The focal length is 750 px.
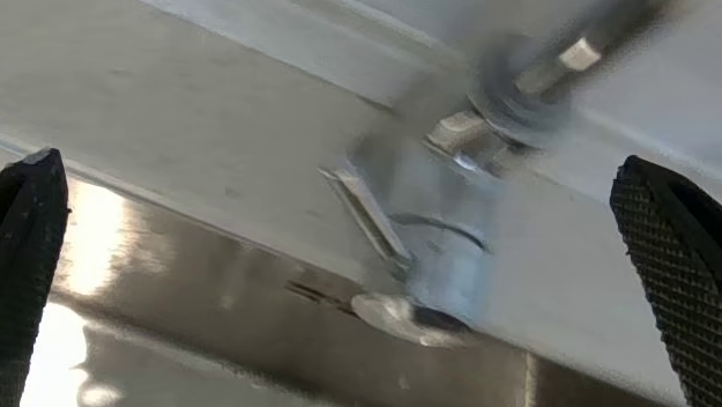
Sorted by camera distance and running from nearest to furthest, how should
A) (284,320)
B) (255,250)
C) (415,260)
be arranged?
(415,260), (255,250), (284,320)

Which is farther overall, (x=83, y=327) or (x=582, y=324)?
(x=83, y=327)

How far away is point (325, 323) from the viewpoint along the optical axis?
41.0cm

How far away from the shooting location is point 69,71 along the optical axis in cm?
32.7

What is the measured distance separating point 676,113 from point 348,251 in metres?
0.18

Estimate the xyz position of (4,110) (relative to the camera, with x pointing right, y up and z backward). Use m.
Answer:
(-0.154, 0.040, -0.309)

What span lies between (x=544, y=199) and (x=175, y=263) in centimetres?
19.9

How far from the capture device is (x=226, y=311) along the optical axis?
1.404 ft

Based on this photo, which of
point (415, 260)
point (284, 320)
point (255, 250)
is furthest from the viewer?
point (284, 320)

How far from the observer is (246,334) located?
45.9 cm

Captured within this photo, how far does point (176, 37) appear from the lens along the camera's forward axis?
0.35 metres

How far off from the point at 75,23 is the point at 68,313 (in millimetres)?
232

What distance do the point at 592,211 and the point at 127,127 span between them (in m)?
0.25

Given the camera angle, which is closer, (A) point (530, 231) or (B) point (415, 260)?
(B) point (415, 260)

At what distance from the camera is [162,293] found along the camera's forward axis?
425 millimetres

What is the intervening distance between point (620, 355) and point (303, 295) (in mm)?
163

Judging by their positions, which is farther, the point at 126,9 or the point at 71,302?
the point at 71,302

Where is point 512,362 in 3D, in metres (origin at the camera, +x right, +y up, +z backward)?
(0.076, -0.082, -0.396)

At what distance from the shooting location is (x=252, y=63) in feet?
1.20

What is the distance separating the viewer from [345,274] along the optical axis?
352mm

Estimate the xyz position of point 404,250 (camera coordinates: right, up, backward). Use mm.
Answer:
(15, -17, -272)

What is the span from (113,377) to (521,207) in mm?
290

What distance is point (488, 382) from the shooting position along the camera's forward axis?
435mm
